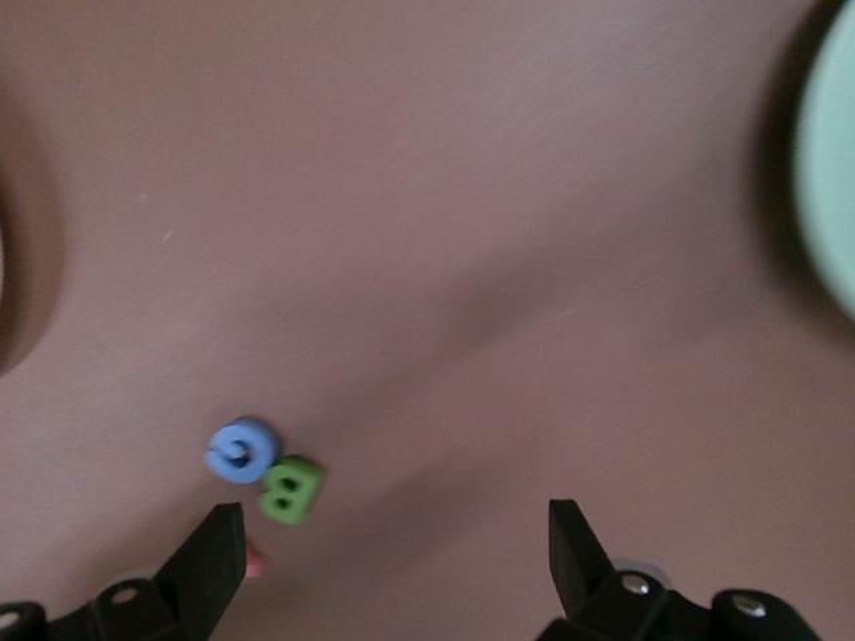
Seen from the wrist camera, the pale mint plate at (823,163) is offset from the fingertips by 180 millimeters to the right.
From the hand camera's perspective, the pale mint plate at (823,163) is offset from the gripper centerline by 121 millimeters up.
The axial distance from the jaws to the pale mint plate at (823,163) is 69 millimeters.
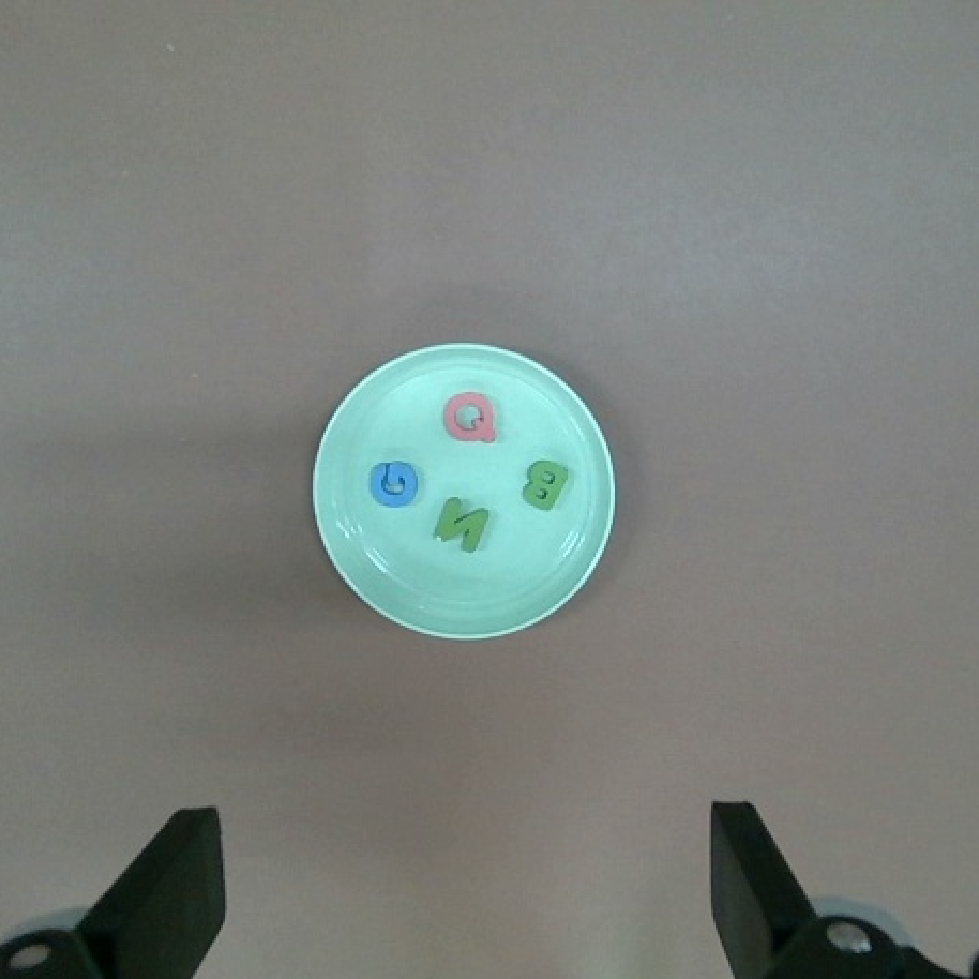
Seen from the wrist camera, the plate at (461,483) is offset from the fingertips by 26 millimeters to the left.
From the hand camera's perspective, the plate at (461,483) is offset from the gripper centerline by 36 millimeters up.
The axial distance from the jaws to the plate at (461,483) is 411 millimeters.
